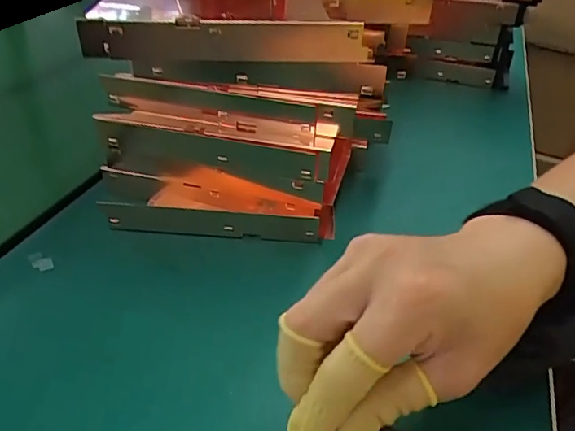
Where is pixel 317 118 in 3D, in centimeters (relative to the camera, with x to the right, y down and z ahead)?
(2.0, -6.5, 32.9)

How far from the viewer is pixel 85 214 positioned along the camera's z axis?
1.102 ft

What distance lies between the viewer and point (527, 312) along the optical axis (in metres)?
0.202

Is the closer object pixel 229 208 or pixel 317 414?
pixel 317 414

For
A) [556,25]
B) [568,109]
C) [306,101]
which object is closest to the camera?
[306,101]

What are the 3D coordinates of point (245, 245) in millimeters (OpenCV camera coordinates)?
(-30, 21, 350)

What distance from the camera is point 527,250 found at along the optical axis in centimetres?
21.1

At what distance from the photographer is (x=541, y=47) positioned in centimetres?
90.4

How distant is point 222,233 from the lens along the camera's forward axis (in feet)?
1.144

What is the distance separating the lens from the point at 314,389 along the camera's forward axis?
176mm

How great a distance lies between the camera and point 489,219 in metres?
0.240

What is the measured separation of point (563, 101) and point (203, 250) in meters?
0.876

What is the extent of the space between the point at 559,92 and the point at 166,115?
0.868 meters

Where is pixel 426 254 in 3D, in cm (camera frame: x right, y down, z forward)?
(5.2, 1.5, 18.4)

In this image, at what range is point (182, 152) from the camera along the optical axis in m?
0.336

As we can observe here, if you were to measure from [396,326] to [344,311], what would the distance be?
20 mm

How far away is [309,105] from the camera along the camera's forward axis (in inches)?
12.45

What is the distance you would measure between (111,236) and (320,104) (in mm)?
171

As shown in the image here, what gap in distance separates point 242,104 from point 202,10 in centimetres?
15.2

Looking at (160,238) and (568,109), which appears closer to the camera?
(160,238)

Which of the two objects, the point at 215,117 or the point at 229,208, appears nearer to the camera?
the point at 215,117

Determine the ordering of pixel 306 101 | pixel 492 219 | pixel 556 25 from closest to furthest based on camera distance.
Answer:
1. pixel 492 219
2. pixel 306 101
3. pixel 556 25

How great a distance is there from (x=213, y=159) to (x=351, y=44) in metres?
0.117
